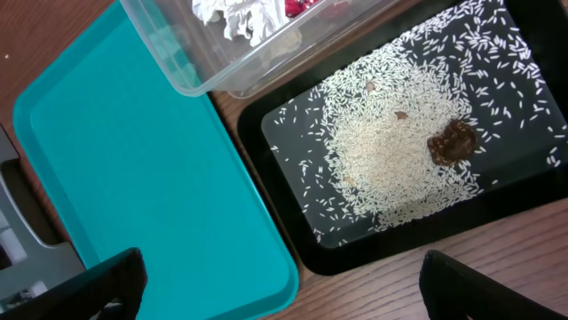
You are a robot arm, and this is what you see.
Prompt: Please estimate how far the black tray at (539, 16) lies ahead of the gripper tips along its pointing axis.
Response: 7.6 in or so.

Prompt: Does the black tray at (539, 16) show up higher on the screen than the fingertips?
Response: Yes.

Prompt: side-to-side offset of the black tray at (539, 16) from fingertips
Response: Around 8.3 in to the right.

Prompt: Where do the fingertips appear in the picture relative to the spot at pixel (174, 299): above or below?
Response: In the picture, the fingertips are above the spot at pixel (174, 299).

